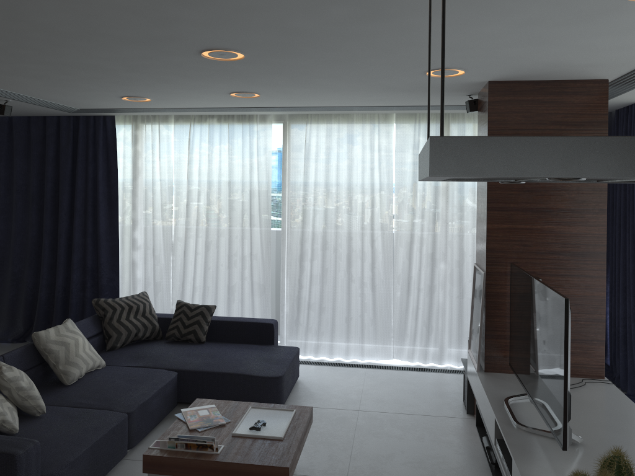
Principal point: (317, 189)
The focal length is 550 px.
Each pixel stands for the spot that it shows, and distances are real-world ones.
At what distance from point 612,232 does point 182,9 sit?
4.55 metres

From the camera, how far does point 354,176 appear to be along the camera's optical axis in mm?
5674

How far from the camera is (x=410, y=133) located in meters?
5.61

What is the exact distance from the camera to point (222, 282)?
5.95 m

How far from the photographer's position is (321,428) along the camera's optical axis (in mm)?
4062

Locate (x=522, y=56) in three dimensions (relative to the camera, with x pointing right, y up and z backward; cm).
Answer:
(118, 76, -314)

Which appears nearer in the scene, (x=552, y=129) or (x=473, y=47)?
(x=473, y=47)

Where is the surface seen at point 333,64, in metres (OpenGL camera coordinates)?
(0.10, 0.77, -3.41)

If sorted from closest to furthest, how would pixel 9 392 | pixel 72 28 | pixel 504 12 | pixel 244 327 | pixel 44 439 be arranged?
pixel 504 12 < pixel 72 28 < pixel 44 439 < pixel 9 392 < pixel 244 327

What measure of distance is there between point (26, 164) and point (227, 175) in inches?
92.3

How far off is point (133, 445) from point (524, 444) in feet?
8.12

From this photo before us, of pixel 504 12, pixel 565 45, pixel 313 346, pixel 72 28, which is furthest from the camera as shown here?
pixel 313 346

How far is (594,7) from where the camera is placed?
2283mm

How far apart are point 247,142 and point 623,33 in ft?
13.0

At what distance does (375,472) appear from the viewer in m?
3.44

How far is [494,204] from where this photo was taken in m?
3.84

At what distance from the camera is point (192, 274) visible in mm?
6004

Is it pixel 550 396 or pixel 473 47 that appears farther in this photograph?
pixel 473 47

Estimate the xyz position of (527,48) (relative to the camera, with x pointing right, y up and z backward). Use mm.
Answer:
(1130, 760, -2949)

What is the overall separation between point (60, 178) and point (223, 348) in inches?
109

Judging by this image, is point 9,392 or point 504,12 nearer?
point 504,12

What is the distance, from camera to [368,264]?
568 cm

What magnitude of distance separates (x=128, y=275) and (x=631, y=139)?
6.02 metres
